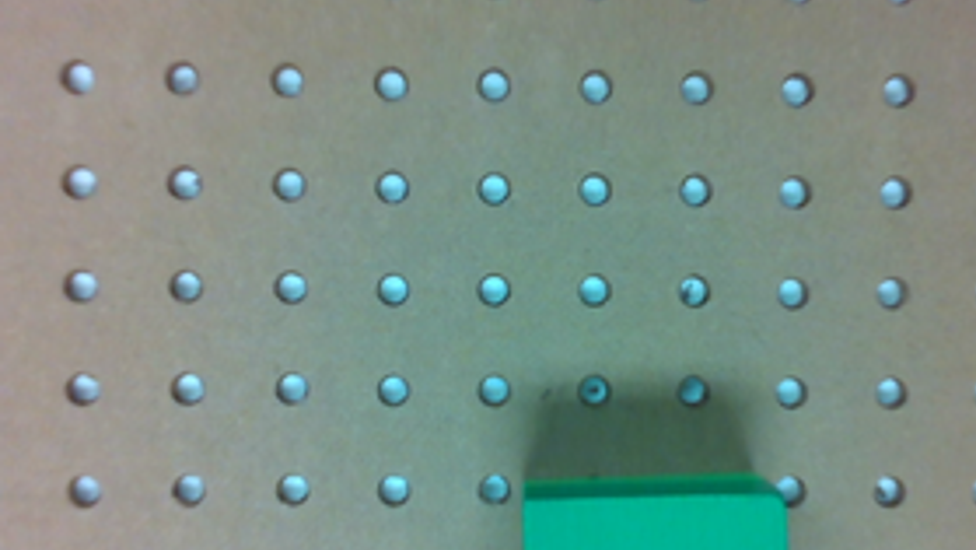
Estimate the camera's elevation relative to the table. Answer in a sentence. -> The camera is 27.1 cm above the table.
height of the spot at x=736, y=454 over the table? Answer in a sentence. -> The spot at x=736, y=454 is 0.0 cm above the table.
